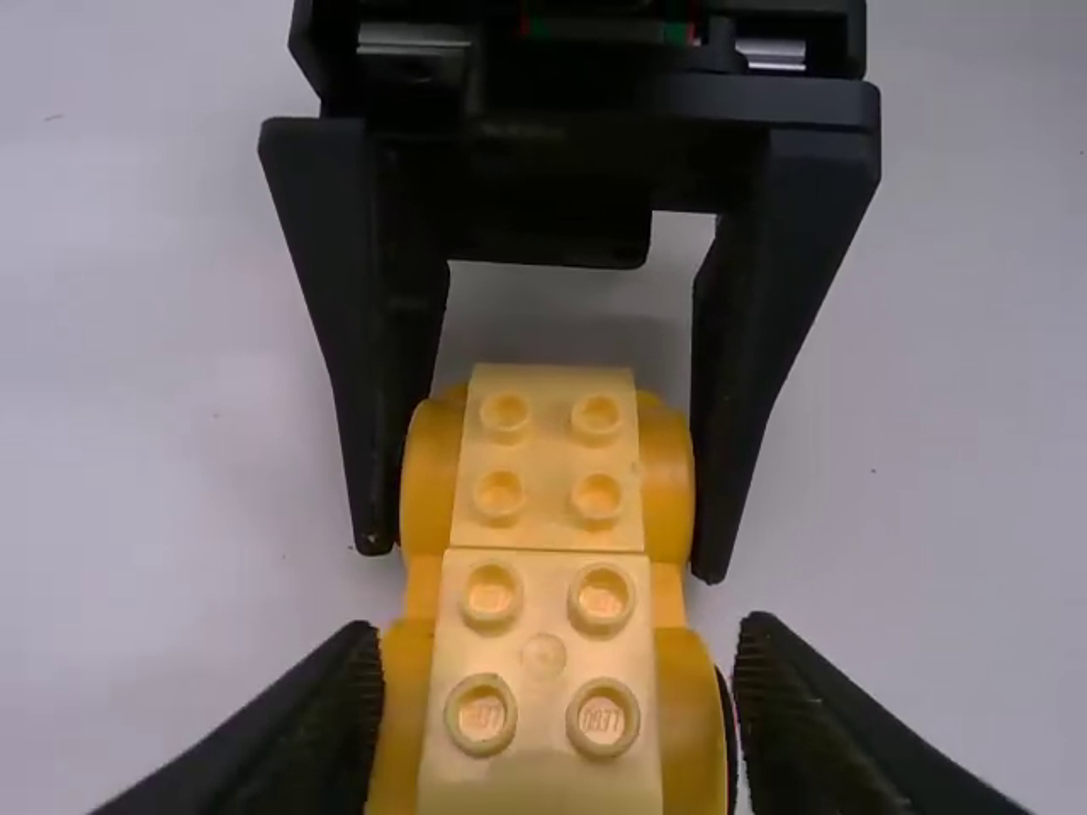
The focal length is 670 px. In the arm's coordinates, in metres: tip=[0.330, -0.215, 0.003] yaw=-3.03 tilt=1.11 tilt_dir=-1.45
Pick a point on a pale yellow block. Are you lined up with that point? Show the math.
Pale yellow block: pixel (540, 713)
Spot straight below the gripper: (561, 654)
Offset right in the image ≈ -0.003 m
Offset up in the image ≈ -0.009 m
Image right, in the arm's axes = (cos(yaw), sin(yaw)) = (cos(-3.03), sin(-3.03)) = (-0.994, -0.111)
Image up, in the arm's axes = (-sin(yaw), cos(yaw)) = (0.111, -0.994)
Move = offset right × image right + offset up × image up = -0.003 × (-0.994, -0.111) + (-0.009) × (0.111, -0.994) = (0.002, 0.009) m
New position = tip + move = (0.330, -0.215) + (0.002, 0.009) = (0.332, -0.206) m
Length of the move = √(0.002² + 0.009²) = 0.009 m
Lined up (within 0.02 m)? 0.009 < 0.02, so yes
